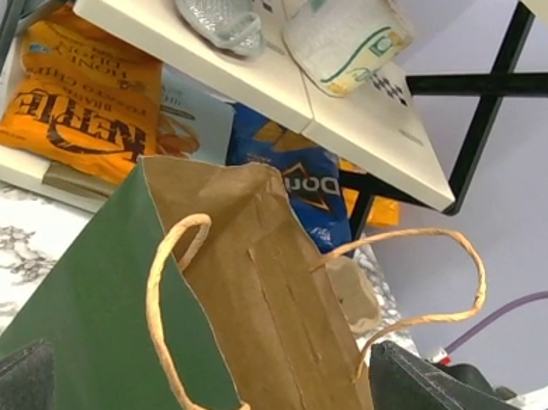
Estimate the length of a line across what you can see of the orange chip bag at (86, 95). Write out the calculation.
True span ≈ 14.8 cm
Edges: (26, 73), (158, 121)
Span in the image = √((158 − 26)² + (121 − 73)²) = 140 px
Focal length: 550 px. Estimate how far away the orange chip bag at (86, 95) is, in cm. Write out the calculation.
Depth = focal length × true span ÷ span in the image = 550 × 14.8 ÷ 140 = 58.1 cm
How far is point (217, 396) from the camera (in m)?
0.265
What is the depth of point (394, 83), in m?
0.732
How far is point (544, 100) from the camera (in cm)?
78.3
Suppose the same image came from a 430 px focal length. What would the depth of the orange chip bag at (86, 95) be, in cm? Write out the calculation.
Depth = focal length × true span ÷ span in the image = 430 × 14.8 ÷ 140 = 45.5 cm
